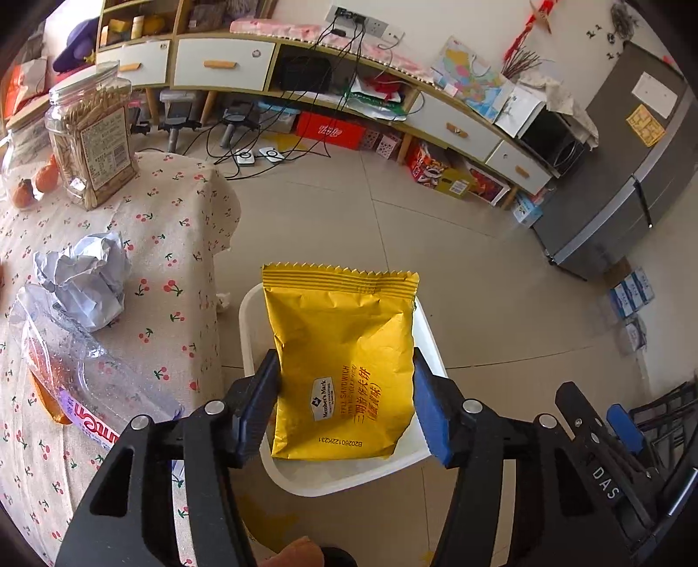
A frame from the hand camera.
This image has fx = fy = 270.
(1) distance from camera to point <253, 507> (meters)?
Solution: 0.334 m.
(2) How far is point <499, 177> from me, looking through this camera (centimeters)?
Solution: 118.8 cm.
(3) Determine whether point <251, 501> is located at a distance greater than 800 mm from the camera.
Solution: Nope.
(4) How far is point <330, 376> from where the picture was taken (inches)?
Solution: 4.4 in.
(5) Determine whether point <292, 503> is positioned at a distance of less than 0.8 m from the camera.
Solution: Yep.
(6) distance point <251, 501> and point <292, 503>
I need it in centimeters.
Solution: 7.2 cm.
